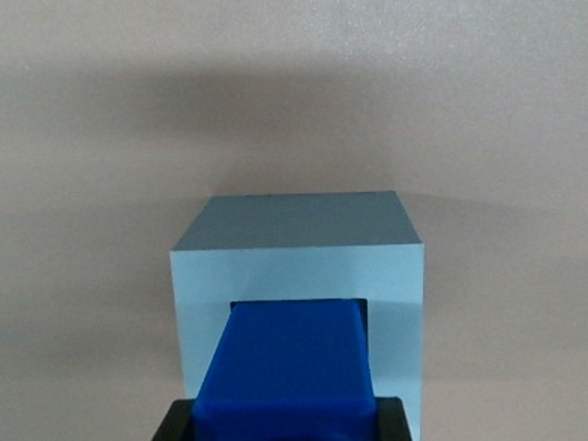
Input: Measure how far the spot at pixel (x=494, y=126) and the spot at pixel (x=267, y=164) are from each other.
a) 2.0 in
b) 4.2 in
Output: b
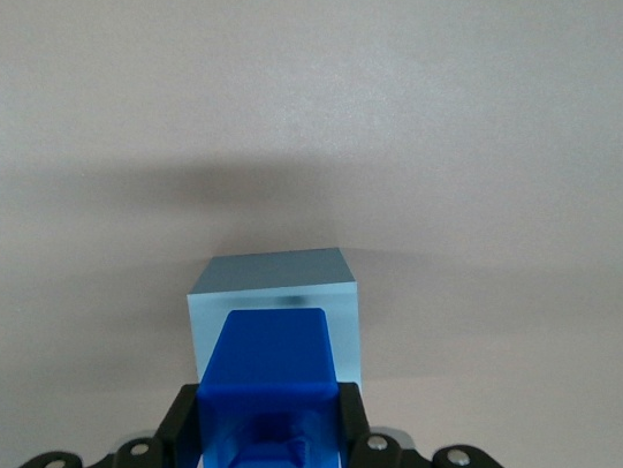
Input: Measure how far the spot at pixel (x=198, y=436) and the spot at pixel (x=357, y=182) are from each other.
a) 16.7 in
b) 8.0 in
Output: b
